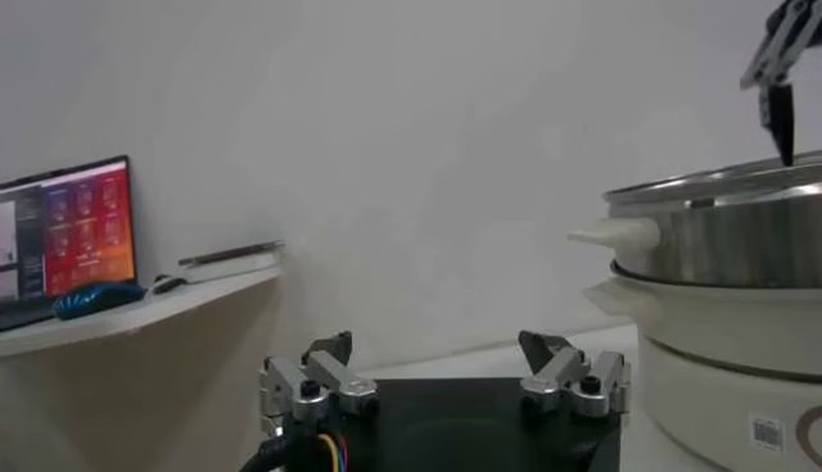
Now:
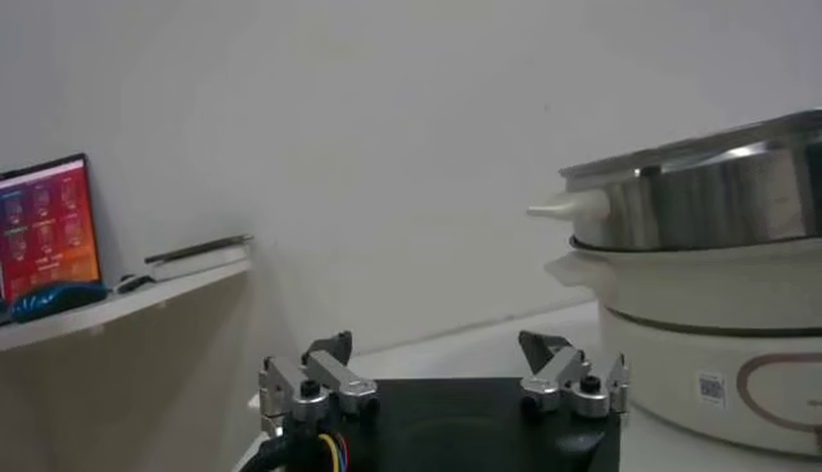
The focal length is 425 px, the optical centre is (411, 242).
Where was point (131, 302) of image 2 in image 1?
[166, 306]
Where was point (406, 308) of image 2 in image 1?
[432, 322]
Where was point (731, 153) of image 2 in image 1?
[796, 190]
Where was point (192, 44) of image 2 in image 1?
[234, 53]
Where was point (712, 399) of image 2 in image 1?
[767, 445]
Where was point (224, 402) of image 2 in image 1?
[247, 405]
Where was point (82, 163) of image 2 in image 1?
[125, 164]
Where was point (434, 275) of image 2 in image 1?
[462, 289]
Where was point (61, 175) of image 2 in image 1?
[104, 175]
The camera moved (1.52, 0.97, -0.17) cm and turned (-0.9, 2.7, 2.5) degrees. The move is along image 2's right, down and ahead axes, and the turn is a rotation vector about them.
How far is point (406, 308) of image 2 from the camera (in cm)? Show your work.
Same point in image 1: (432, 322)
Lens distortion: small
Corrected for the turn = (432, 322) rotated by (0.9, -2.7, -2.5) degrees = (415, 314)
Shift in x = 415 - 406 = 9 px, too small to triangulate
Depth ~ 71.3 cm
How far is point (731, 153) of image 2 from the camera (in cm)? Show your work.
Same point in image 1: (796, 190)
Lens distortion: small
Corrected for the turn = (796, 190) rotated by (0.9, -2.7, -2.5) degrees = (759, 170)
Shift in x = 759 - 731 = 28 px
Pixels from centre = 759 - 411 = 348 px
Depth = (focal length * move right - pixels from centre * move ahead) / shift = (425 * 1.52 - 348 * (-0.17)) / 28 = (646 - (-59.16)) / 28 = 705.16 / 28 = 25.2 cm
